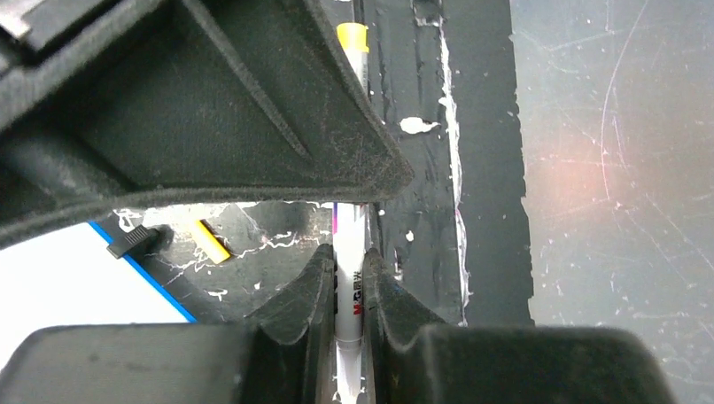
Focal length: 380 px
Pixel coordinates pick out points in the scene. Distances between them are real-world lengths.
point-to-point distance pixel (547, 270)–pixel (685, 333):
12 cm
pixel (638, 150) z-depth:
30 cm
camera depth of pixel (408, 46):
31 cm
pixel (563, 141) distance to camera:
30 cm
